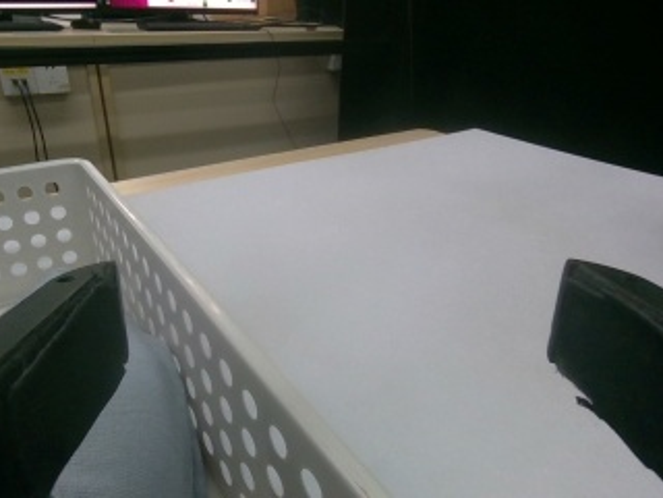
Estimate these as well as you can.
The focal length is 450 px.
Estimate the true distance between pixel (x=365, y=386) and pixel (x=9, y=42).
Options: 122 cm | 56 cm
122 cm
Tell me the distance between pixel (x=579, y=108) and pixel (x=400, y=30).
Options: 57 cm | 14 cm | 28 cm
57 cm
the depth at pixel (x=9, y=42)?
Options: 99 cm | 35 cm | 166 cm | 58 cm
99 cm
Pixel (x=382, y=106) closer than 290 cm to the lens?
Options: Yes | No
Yes
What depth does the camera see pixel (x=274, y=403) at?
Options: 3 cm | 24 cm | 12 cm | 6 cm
12 cm
